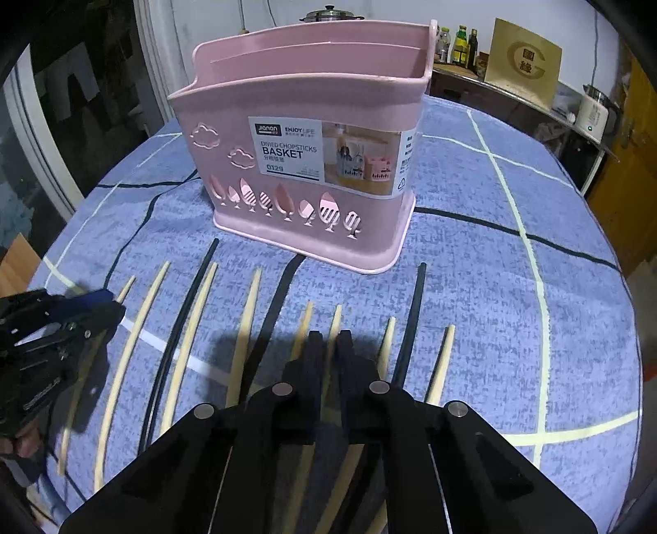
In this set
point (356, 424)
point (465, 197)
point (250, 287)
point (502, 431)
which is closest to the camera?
point (356, 424)

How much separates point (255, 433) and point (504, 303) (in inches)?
5.95

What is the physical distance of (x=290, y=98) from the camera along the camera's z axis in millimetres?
82

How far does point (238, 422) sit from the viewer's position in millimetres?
62

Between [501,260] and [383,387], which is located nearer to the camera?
[383,387]

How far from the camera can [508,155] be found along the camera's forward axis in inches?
9.74

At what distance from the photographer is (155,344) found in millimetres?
128

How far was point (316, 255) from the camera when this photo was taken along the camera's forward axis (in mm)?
156

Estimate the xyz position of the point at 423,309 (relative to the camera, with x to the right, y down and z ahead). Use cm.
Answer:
(5.4, 1.9, 13.3)

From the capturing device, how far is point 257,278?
0.150 metres

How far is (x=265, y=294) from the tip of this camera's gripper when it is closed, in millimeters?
48

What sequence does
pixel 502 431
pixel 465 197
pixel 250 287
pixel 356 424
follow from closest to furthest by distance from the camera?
pixel 356 424 → pixel 502 431 → pixel 250 287 → pixel 465 197

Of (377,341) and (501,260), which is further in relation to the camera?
(501,260)

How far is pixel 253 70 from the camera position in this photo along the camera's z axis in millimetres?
113

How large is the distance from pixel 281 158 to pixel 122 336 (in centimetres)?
15.9

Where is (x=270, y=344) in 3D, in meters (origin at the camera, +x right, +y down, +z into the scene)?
(-0.030, 0.036, 0.128)

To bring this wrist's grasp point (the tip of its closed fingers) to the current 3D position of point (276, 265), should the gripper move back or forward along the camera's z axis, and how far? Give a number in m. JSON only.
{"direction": "forward", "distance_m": 0.026}

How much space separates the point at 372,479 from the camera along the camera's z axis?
3.36 inches

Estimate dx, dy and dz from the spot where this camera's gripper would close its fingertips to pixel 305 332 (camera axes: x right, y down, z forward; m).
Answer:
(-0.013, -0.007, 0.001)

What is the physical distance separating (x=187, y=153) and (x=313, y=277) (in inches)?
10.76

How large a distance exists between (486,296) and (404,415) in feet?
0.346

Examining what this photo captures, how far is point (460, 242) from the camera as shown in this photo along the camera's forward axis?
159 mm

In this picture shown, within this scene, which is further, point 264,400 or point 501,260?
point 501,260

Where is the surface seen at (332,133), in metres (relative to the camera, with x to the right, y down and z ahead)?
(0.002, -0.058, 0.091)

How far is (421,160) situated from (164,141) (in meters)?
0.411

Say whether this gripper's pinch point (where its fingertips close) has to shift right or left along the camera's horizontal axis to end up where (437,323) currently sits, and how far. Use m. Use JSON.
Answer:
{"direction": "right", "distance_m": 0.059}

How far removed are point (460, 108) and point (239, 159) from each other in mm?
410
